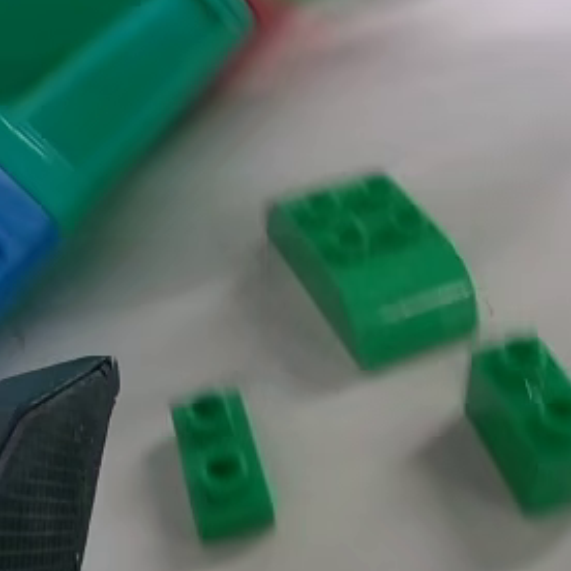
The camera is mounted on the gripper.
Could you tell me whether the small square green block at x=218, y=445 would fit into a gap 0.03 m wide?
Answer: Yes
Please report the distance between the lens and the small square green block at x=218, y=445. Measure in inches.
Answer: 6.5 in
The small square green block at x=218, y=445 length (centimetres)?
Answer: 3.1 cm
